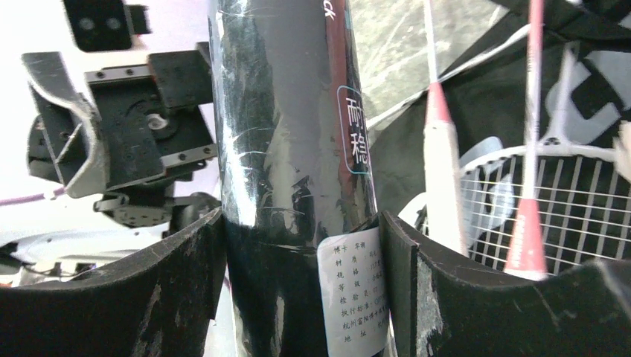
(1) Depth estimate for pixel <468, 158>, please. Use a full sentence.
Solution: Pixel <468, 158> is at a depth of 27.6 cm.
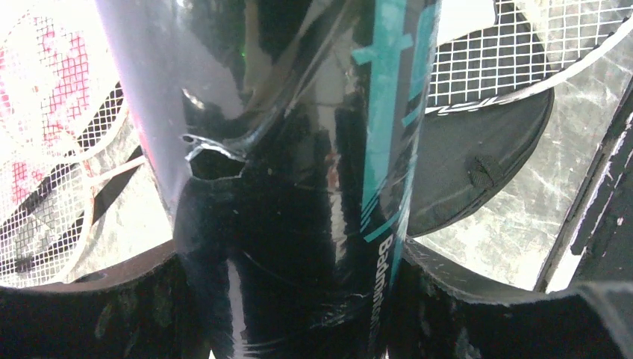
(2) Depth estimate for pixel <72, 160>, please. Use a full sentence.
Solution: Pixel <72, 160> is at a depth of 38.0 cm.
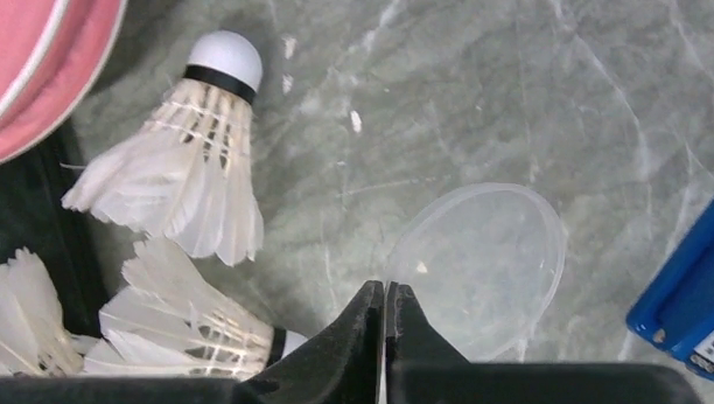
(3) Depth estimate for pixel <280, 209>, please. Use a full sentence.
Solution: Pixel <280, 209> is at a depth of 22.0 cm.
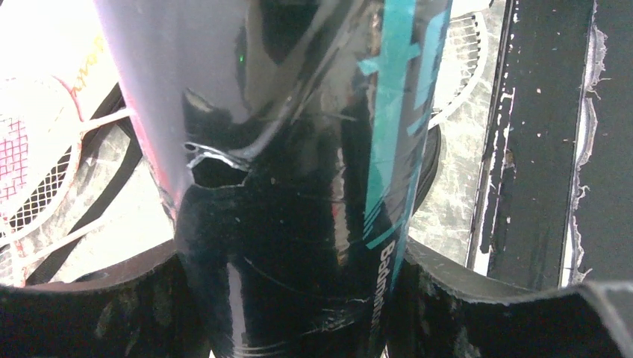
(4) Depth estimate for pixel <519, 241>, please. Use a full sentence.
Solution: Pixel <519, 241> is at a depth of 25.6 cm.
